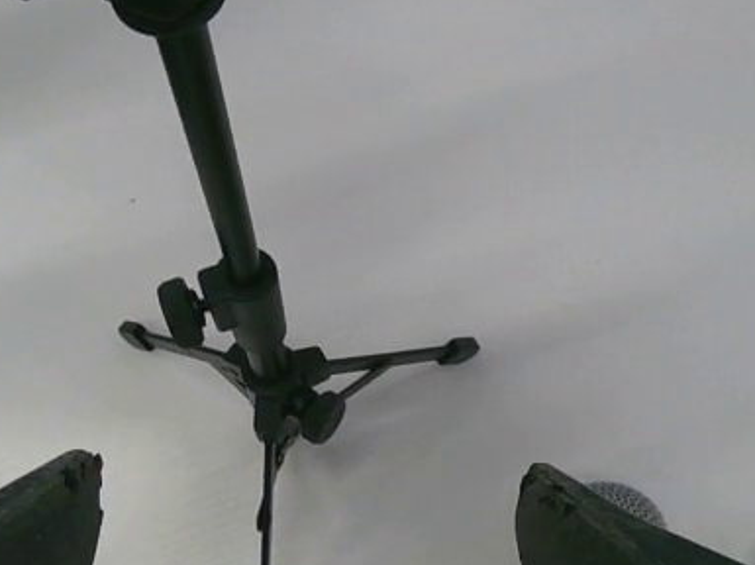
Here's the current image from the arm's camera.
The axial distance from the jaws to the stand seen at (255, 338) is 9 centimeters.
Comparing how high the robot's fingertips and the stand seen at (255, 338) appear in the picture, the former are lower.
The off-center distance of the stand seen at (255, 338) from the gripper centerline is 2 centimeters to the left.
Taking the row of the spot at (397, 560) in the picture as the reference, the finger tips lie above it.
